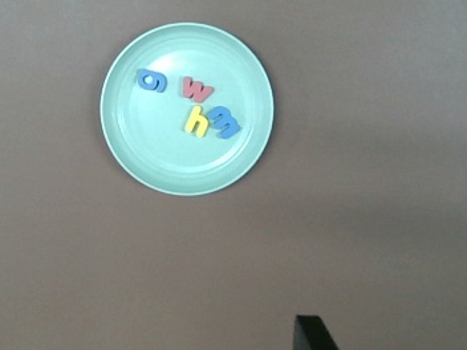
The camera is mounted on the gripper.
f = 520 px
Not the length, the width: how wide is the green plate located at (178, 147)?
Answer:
0.199 metres
